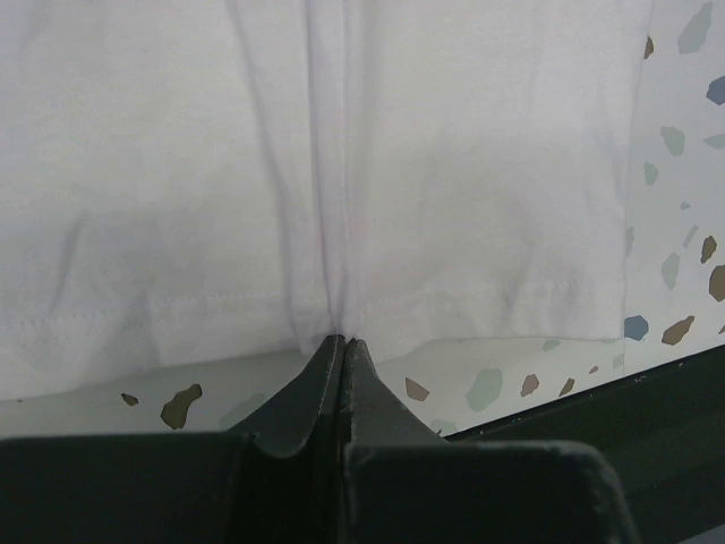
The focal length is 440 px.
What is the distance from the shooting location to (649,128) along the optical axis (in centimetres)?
17.7

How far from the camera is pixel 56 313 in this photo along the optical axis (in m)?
0.139

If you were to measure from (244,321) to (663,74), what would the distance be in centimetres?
18.7

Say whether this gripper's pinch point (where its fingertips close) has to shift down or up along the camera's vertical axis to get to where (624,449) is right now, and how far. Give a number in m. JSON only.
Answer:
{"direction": "down", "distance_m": 0.062}

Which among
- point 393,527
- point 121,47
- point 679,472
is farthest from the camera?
point 679,472

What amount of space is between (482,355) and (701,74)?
0.144m

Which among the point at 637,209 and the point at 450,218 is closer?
the point at 450,218

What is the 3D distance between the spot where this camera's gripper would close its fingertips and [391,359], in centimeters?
3.2

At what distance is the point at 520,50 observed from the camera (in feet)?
0.500

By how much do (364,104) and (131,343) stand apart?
0.111 m

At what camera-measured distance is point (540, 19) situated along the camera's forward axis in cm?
15.1

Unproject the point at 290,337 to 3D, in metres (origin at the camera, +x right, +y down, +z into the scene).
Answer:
(-0.029, 0.022, 0.161)

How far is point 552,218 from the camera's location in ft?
0.556

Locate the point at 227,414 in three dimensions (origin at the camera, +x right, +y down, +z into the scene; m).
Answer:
(-0.053, 0.051, 0.163)

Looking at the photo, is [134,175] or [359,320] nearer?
[134,175]

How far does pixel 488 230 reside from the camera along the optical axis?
166mm

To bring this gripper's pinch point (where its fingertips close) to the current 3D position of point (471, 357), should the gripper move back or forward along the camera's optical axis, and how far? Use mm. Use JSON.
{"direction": "forward", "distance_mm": 36}

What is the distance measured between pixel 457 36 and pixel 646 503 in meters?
0.247

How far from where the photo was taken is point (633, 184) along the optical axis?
0.597 feet

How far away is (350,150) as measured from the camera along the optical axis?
5.86 inches

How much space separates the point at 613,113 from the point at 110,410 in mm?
213

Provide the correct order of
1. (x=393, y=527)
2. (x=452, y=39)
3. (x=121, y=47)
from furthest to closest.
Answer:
1. (x=452, y=39)
2. (x=121, y=47)
3. (x=393, y=527)

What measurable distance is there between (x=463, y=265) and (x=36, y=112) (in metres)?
0.144

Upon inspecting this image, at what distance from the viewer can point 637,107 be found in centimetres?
17.3

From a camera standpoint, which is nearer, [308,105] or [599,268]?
[308,105]

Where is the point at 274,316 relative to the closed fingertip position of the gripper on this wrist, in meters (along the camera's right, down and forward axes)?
(-0.026, -0.010, 0.009)

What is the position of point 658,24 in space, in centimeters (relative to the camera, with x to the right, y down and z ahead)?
(11.0, -9.6, 16.6)
